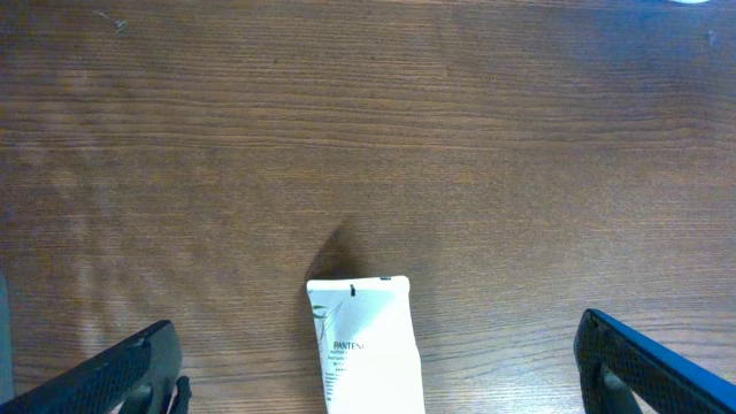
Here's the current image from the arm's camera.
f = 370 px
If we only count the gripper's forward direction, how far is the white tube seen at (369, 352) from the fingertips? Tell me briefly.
Still 0.097 m.
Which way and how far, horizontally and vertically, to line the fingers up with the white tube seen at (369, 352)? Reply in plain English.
Needs 0.001 m to the right and 0.109 m down to point at the white tube seen at (369, 352).
